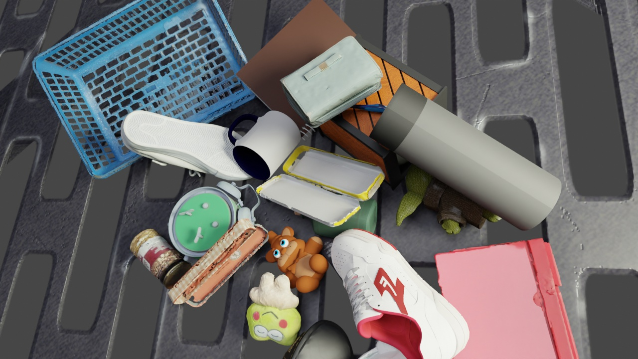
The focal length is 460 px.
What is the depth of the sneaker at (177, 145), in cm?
81.2
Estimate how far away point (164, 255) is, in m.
0.774
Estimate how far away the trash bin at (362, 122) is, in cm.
74.5
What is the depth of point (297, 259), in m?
0.708
